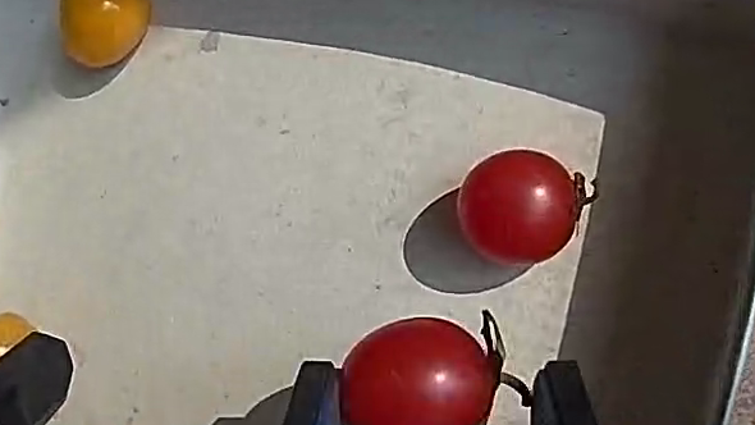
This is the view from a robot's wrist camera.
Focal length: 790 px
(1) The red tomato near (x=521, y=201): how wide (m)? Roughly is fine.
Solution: 0.02 metres
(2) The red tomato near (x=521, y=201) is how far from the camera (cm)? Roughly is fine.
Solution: 14 centimetres
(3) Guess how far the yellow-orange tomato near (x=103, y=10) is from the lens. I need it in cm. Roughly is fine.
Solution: 18 centimetres
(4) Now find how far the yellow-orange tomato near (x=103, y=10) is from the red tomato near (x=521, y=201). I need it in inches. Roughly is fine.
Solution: 5 inches
